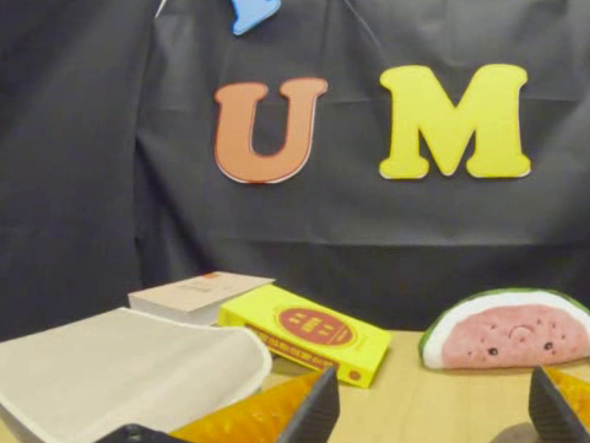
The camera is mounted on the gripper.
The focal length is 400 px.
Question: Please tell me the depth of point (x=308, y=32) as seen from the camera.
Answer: 98.3 centimeters

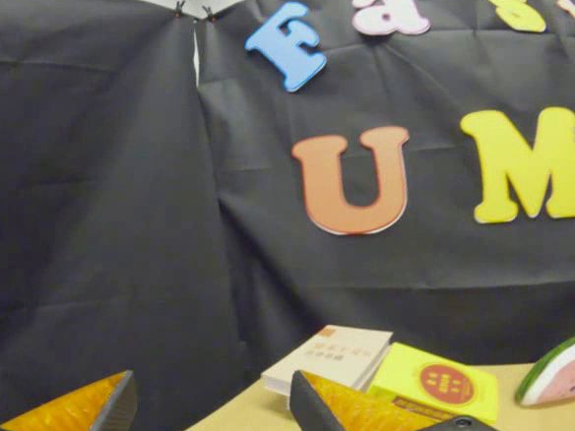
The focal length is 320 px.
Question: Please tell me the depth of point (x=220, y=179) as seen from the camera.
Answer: 102.7 centimeters

